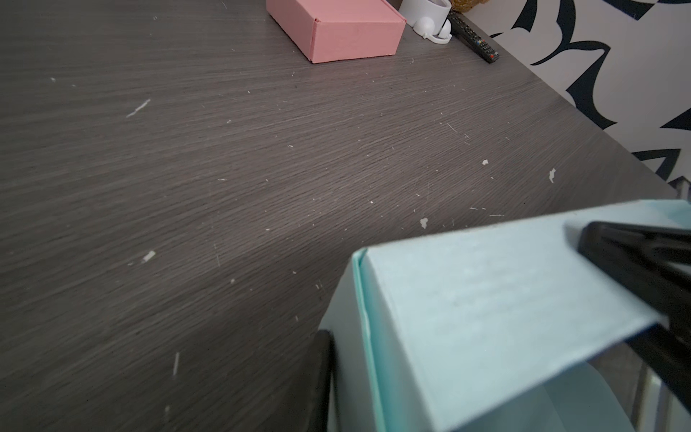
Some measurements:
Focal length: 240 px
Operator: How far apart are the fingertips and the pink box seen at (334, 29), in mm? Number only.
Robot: 295
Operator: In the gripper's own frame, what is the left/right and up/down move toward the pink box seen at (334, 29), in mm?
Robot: left by 19, up by 133
